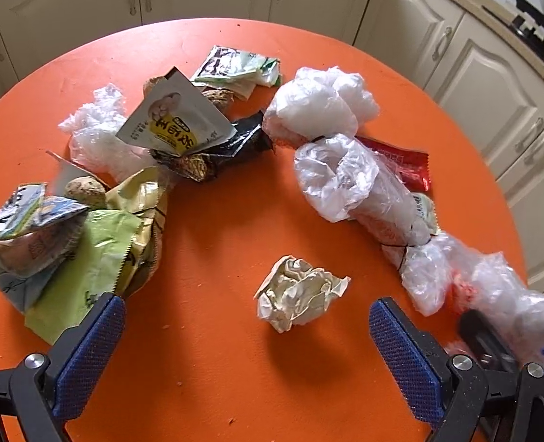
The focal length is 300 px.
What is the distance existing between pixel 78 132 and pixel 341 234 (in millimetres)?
235

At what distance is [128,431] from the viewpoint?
14.8 centimetres

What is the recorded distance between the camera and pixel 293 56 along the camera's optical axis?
1.176 ft

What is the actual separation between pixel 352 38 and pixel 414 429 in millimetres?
1400

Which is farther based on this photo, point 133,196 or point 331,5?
point 331,5

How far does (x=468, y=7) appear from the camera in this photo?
25.54 inches

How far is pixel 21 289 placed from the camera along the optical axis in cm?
13.6

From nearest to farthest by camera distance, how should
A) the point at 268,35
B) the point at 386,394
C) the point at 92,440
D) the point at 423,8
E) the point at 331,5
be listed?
the point at 92,440
the point at 386,394
the point at 268,35
the point at 423,8
the point at 331,5

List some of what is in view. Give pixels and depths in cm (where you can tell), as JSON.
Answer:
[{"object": "crumpled paper wad", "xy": [298, 293]}, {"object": "round orange desk", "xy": [207, 382], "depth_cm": 17.3}]

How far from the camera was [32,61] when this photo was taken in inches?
25.65

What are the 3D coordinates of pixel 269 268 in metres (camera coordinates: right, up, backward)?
(-0.002, -0.033, -0.215)

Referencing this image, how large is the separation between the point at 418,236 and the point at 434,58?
1.005 metres

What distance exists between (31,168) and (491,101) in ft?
3.636

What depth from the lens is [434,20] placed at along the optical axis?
793 mm

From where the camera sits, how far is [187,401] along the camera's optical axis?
165 millimetres

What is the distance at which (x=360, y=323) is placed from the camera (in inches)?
8.14

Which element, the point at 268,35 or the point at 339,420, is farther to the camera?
the point at 268,35

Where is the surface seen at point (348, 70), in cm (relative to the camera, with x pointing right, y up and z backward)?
(10.2, 19.4, -36.2)
